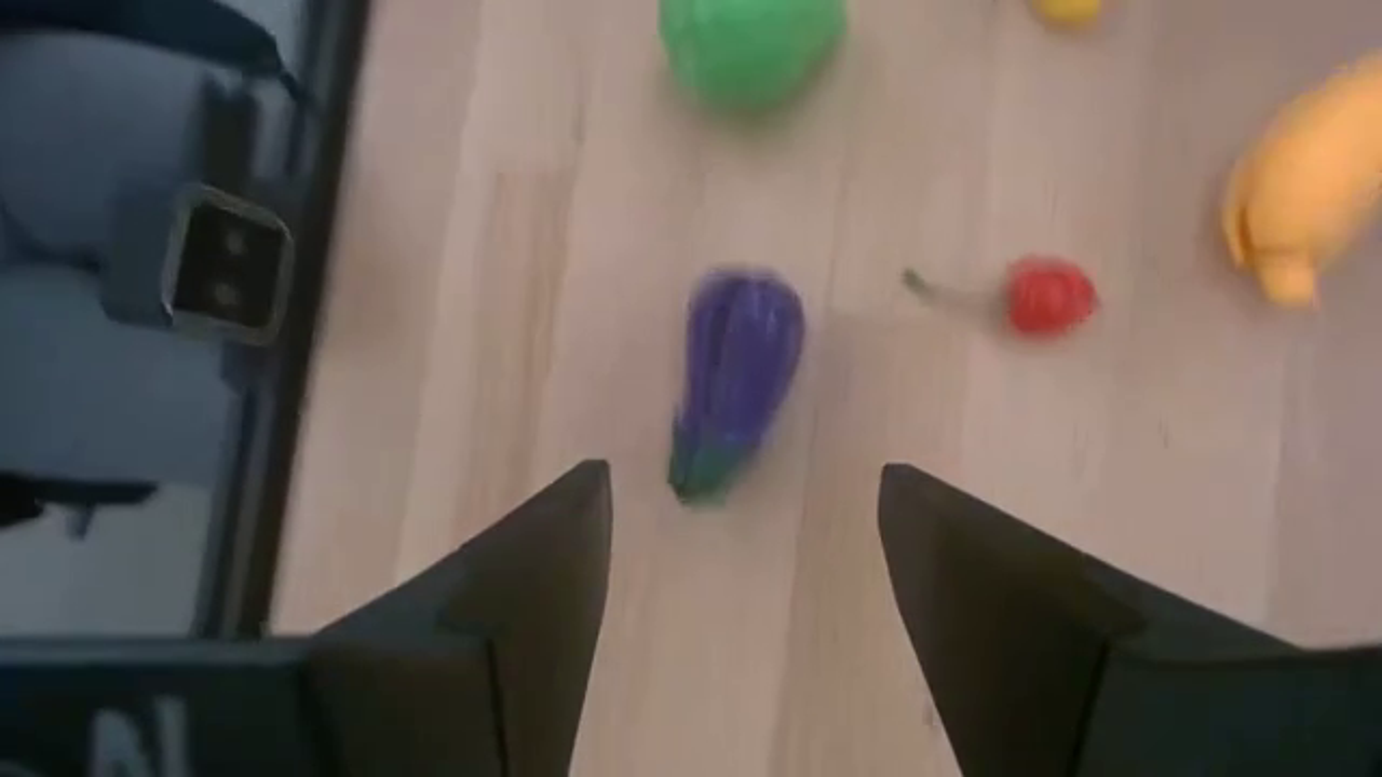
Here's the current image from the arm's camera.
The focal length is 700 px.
Suppose a gust pushed the purple eggplant leftward in the camera's view. Would that bring it nearer to the red cherry near (1052, 301) side to side?
No
If the image were rotated 90 degrees counterclockwise, would the purple eggplant be above or below the red cherry near (1052, 301)?
Below
